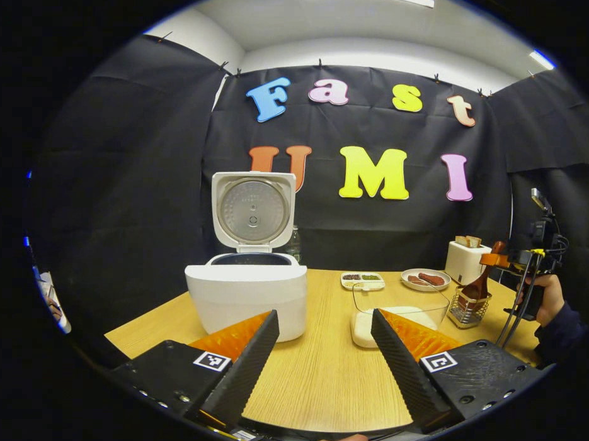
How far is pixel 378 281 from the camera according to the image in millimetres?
639

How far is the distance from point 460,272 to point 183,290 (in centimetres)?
124.3

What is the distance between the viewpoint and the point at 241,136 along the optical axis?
1.004m

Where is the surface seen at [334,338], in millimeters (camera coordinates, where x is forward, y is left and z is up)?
(348, -70, -281)

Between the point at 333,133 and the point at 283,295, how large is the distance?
91.0 cm

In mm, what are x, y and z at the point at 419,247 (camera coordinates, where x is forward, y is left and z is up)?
(831, -600, -151)

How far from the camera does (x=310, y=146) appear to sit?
94.7 centimetres

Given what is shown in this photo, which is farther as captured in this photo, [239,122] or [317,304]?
[239,122]

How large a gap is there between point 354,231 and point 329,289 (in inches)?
15.05

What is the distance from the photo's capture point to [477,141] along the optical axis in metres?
0.708

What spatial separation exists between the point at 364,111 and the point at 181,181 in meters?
1.024

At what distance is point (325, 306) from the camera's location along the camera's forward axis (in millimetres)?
507

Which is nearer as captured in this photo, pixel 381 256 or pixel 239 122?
pixel 381 256

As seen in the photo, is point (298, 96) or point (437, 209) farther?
point (298, 96)

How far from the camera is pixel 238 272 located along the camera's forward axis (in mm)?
327

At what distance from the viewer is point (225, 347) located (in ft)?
0.289

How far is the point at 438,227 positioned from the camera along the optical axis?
80.7cm

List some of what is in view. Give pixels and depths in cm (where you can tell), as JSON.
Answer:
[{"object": "wire chopstick holder", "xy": [468, 308]}, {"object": "white toaster", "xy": [465, 260], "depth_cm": 49.9}, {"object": "bottle", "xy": [292, 243]}, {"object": "white rice cooker", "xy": [246, 298], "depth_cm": 30.5}, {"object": "wooden spoon", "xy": [481, 282], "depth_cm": 28.1}, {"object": "divided tray", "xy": [361, 280], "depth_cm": 66.6}]
